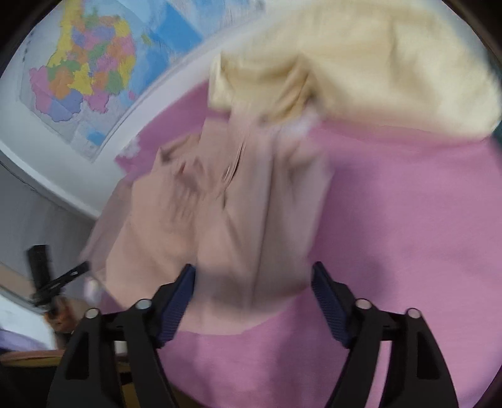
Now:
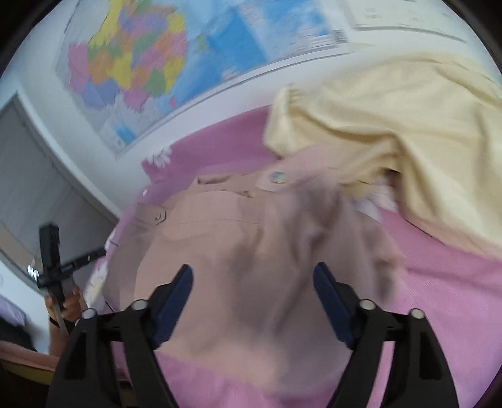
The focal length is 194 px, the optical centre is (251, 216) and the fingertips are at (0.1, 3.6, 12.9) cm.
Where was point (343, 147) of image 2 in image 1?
[270, 86]
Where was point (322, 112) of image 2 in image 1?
[248, 64]
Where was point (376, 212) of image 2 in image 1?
[307, 129]
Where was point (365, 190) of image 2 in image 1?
[295, 116]
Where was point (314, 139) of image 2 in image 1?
[244, 87]
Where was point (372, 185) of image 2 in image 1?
[300, 111]
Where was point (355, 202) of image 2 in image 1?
[289, 128]
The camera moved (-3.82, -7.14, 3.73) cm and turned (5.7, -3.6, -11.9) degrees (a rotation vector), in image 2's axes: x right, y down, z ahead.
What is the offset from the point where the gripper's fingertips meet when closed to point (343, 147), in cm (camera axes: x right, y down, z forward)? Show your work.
Same point in image 1: (270, 86)
Lens distortion: too large to triangulate
Estimated depth ≈ 20.2 cm
Right of the camera ≈ 11.0 cm
Down from the camera ≈ -8.3 cm
Offset = (right, down, depth) - fingertips = (11.0, -8.3, 20.2) - (0.1, 3.6, 12.9) = (10.9, -11.9, 7.3) cm
Would the fingertips close on that exact spot? no
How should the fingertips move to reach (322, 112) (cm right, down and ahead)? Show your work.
Same point in image 1: (248, 64)
Lens distortion: too large to triangulate
Estimated depth ≈ 22.2 cm
Right of the camera ≈ 9.5 cm
Down from the camera ≈ -14.1 cm
Offset = (right, down, depth) - fingertips = (9.5, -14.1, 22.2) - (0.1, 3.6, 12.9) = (9.4, -17.7, 9.3) cm
Would the fingertips close on that exact spot? no
